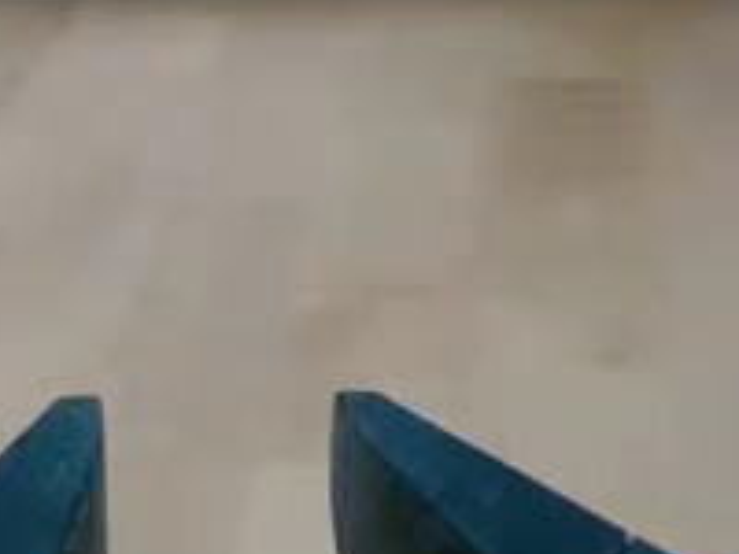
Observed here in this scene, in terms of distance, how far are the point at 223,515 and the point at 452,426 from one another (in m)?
0.06

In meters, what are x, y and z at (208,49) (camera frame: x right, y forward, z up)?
(-0.060, 0.440, 0.084)

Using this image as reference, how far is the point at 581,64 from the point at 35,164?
0.605 ft

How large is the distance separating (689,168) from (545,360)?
89mm

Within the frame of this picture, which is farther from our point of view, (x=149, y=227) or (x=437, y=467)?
(x=149, y=227)

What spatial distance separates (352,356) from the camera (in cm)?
32.4

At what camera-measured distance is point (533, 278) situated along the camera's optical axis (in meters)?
0.34

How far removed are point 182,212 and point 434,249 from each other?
7.8 cm

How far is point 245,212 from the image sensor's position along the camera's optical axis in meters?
0.37

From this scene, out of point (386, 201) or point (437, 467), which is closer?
point (437, 467)

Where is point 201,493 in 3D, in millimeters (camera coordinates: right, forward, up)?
(-41, 292, -53)

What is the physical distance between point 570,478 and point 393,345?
5.8 cm

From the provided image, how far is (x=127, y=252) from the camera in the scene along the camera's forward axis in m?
0.36

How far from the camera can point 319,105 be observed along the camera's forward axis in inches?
16.12

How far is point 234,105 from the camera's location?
0.41 metres

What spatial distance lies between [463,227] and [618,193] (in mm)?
45

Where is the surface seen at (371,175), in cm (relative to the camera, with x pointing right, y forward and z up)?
(-0.1, 37.9, 3.2)

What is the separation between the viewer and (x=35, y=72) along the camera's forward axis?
43.6 centimetres

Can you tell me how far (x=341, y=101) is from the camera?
1.347 feet

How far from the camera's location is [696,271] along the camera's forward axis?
13.50 inches
